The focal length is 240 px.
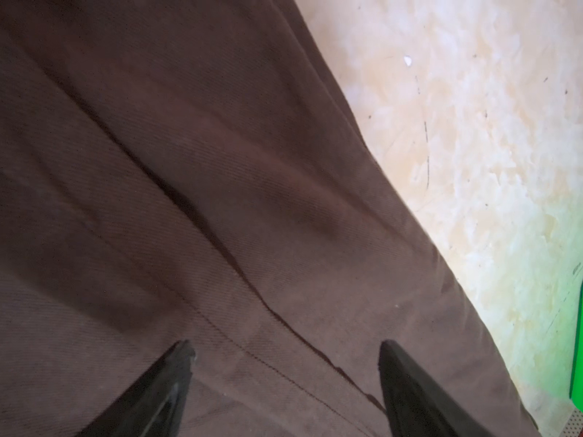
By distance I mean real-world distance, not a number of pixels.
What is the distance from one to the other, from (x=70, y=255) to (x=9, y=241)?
0.061ft

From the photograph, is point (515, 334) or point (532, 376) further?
point (532, 376)

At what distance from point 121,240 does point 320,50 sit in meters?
0.13

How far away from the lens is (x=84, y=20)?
8.7 centimetres

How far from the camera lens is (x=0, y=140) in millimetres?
81

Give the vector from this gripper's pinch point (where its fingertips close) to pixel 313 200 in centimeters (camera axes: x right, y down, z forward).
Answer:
(1.5, -5.9, 4.1)

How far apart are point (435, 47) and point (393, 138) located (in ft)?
0.21

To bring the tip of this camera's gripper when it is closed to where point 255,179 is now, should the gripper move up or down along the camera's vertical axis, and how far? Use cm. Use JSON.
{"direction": "up", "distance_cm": 6.8}

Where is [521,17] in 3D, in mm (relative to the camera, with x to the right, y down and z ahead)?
(188, -155, 205)

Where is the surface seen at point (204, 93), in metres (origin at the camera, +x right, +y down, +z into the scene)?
(-0.039, -0.053, 0.108)

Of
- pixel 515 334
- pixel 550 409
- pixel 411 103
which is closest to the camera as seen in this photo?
pixel 411 103

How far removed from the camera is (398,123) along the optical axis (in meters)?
0.17

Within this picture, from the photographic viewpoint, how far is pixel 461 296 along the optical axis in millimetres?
215

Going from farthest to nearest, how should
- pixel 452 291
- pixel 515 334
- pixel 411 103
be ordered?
pixel 515 334
pixel 452 291
pixel 411 103

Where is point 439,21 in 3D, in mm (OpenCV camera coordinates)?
(99, -124, 167)

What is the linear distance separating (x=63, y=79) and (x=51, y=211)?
0.05 metres

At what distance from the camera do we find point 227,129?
11.3 cm

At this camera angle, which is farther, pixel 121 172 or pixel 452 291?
pixel 452 291

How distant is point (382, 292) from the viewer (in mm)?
183

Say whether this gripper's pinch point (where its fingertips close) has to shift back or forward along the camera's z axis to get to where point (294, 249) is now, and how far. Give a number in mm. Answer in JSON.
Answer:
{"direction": "forward", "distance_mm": 47}

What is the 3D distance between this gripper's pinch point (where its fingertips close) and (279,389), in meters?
0.09

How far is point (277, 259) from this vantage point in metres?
0.14

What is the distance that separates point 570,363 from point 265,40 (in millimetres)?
714

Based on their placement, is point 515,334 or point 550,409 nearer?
point 515,334

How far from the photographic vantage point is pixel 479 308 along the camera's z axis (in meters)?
0.27

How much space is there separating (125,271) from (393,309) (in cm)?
18.2

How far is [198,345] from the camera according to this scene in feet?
0.42
